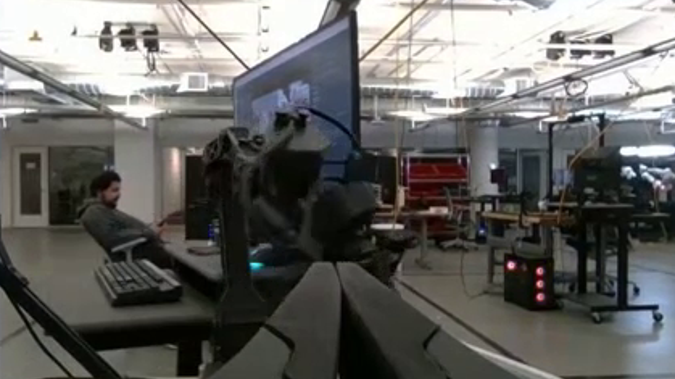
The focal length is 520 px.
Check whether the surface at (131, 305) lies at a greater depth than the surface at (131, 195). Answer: no
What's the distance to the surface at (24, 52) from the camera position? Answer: about 4.94 m
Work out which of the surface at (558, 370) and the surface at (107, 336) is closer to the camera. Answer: the surface at (107, 336)
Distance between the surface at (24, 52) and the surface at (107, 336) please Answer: about 5.08 m
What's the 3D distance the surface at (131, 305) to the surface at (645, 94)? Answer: about 6.35 m
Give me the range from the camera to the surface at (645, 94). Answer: about 6.04 m
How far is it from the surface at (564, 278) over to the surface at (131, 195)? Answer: about 4.37 m
